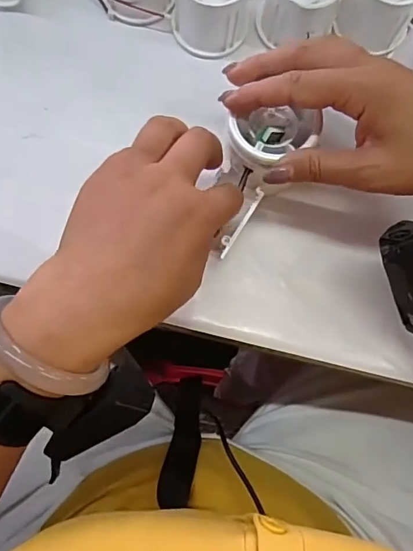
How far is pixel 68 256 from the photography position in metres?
0.222

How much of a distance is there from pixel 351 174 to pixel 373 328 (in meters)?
0.118

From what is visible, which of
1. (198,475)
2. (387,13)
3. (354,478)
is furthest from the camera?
(354,478)

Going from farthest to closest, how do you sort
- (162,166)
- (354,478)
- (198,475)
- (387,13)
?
(354,478)
(198,475)
(387,13)
(162,166)

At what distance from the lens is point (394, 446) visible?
423 millimetres

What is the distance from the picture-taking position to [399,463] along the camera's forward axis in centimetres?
42.0

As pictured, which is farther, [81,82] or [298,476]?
[298,476]

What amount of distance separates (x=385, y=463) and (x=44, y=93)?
42.4 cm

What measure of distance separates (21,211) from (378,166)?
0.805ft

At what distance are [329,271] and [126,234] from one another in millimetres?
163

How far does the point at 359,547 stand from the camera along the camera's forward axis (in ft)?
0.743

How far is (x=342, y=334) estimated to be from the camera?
1.047 ft

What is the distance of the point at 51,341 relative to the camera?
0.674ft

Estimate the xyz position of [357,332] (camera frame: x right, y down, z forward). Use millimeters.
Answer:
(103, 39, 318)

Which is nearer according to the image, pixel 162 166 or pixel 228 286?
pixel 162 166

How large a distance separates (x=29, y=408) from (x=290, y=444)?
0.315m

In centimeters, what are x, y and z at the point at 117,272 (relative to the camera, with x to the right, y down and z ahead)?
(-4.2, -0.2, 21.2)

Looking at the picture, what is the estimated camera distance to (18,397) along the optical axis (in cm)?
21.8

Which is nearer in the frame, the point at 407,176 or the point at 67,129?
the point at 407,176

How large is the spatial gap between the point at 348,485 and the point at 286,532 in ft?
0.744

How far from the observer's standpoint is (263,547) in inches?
8.39

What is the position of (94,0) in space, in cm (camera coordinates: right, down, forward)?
(-8.7, -21.5, 34.4)

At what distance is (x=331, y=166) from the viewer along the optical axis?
0.254m
